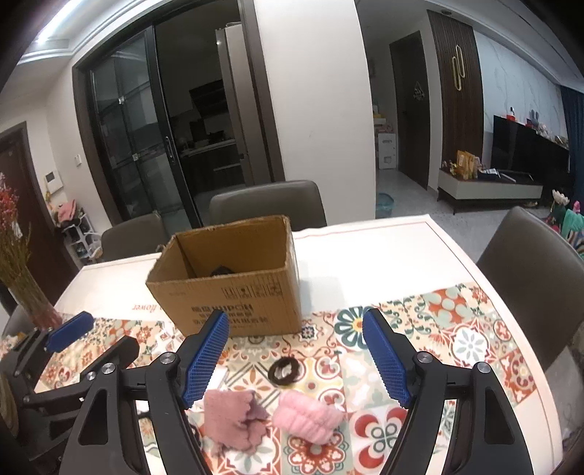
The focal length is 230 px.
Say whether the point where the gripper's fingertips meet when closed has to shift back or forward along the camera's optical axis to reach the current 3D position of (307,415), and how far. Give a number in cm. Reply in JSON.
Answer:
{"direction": "forward", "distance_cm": 7.0}

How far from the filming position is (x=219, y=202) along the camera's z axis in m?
0.69

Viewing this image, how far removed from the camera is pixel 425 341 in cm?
30.4

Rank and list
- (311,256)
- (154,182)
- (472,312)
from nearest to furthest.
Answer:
(472,312), (311,256), (154,182)

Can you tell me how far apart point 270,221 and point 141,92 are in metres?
1.60

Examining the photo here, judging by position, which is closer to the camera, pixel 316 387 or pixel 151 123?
pixel 316 387

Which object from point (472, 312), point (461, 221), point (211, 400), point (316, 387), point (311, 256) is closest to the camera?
point (211, 400)

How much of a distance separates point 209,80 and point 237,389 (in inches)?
144.27

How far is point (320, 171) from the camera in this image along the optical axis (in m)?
1.34

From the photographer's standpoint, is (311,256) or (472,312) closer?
(472,312)

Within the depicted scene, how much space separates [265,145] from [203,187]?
2.40 meters

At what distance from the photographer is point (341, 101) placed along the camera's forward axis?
107.9cm

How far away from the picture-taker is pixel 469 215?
1864 millimetres

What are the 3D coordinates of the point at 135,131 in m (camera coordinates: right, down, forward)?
(-1.176, -0.886, 1.169)

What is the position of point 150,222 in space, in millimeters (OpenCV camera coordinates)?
(-523, -106, 683)

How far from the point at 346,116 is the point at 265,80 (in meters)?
0.52

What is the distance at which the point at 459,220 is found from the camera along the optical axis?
1820 mm

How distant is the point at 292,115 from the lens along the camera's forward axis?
113.6cm

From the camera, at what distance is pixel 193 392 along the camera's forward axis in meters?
0.07

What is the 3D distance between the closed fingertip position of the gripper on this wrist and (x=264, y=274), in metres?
0.15

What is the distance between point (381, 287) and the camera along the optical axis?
1.380 ft

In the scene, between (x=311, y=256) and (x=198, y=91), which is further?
(x=198, y=91)

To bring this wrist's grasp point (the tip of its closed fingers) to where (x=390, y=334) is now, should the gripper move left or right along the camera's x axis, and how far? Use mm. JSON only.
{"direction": "right", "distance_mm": 41}

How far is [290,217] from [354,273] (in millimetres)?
303

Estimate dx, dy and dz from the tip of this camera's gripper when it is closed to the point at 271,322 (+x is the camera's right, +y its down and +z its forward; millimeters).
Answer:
(-39, 75, 211)

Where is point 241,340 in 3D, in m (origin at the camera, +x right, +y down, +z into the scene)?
(-0.096, 0.156, 0.369)

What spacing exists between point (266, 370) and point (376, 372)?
0.17m
